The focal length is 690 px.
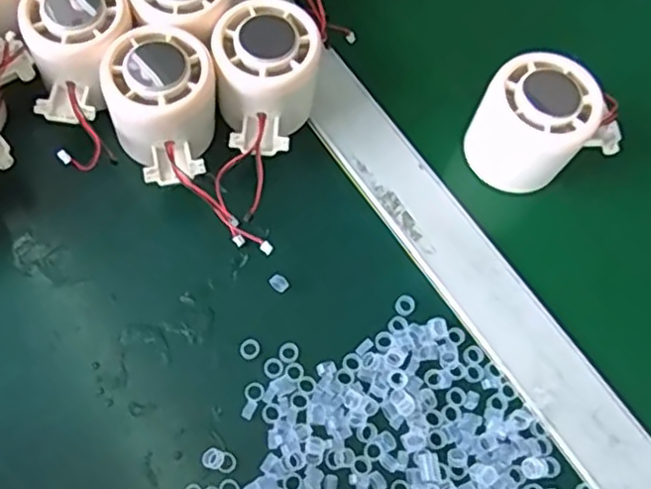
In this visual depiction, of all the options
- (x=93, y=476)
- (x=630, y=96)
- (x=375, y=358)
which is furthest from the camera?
(x=630, y=96)

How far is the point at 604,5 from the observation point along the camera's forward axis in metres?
0.690

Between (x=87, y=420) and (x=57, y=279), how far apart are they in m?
0.074

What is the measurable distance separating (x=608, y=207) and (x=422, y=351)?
43.5 centimetres

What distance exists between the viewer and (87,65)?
339mm

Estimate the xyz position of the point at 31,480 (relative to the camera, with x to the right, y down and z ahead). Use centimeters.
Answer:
(-13.6, 10.9, 30.6)

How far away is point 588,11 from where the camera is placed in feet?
2.278

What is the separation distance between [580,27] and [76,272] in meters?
0.557

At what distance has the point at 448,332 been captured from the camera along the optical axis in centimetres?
35.4

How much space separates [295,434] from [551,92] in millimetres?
211

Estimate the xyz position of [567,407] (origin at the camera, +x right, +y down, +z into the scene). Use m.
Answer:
(0.116, 0.079, 0.346)

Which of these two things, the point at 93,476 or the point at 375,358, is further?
the point at 375,358

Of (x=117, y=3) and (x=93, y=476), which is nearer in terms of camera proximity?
(x=93, y=476)

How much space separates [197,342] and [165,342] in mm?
16

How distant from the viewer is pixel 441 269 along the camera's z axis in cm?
37.1

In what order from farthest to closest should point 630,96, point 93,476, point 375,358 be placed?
point 630,96 > point 375,358 > point 93,476

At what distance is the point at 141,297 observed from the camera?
34.4cm

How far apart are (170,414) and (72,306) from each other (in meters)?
0.074

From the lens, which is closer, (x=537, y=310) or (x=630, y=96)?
(x=537, y=310)

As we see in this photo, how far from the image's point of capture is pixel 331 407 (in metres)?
0.330

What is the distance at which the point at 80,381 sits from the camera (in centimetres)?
32.3

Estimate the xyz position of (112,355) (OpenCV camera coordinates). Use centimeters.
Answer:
(-10.4, 5.4, 33.0)

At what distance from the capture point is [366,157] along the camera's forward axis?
39.1 cm
